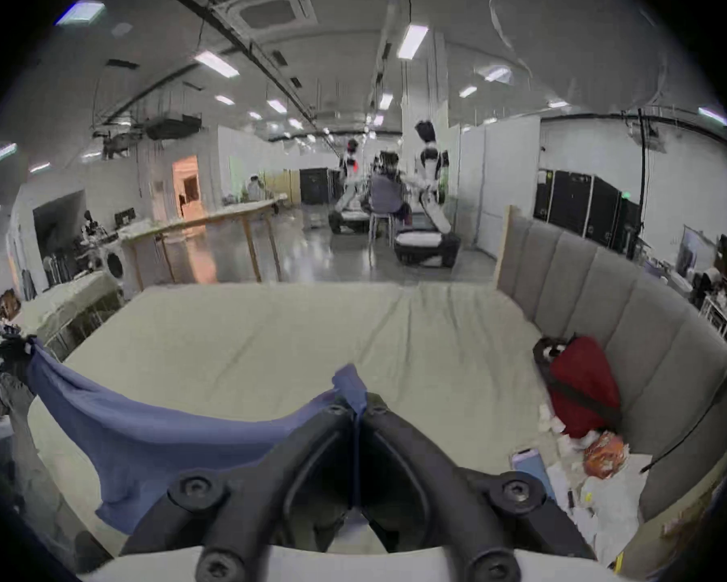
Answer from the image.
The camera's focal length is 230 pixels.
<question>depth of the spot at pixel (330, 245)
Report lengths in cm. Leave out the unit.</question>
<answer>326.7</answer>
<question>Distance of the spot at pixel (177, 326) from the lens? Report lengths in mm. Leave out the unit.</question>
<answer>700</answer>
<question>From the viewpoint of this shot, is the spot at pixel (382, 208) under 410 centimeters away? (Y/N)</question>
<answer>Y</answer>
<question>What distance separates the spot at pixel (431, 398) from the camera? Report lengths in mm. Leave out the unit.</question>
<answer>466</answer>
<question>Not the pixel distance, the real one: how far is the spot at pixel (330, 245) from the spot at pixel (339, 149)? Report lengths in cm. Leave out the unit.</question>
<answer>548.0</answer>
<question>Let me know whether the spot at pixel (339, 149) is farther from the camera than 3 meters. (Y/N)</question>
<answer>Y</answer>
